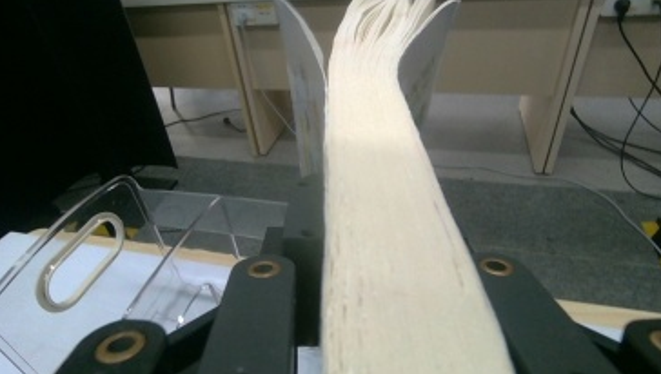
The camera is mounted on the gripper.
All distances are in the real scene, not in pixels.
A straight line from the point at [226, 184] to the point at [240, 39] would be 0.583 m long.
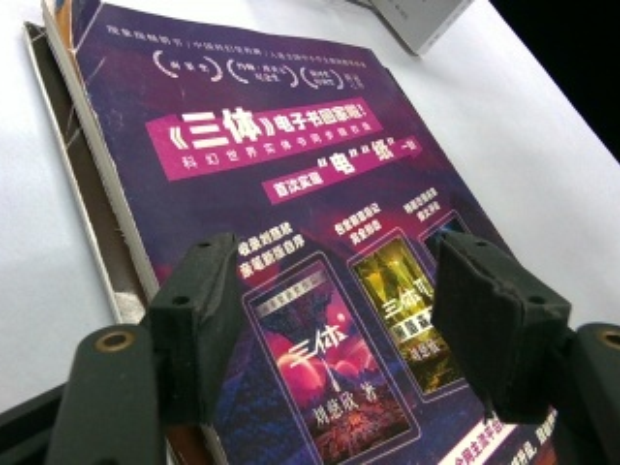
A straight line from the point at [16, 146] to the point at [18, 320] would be 0.056 m long.
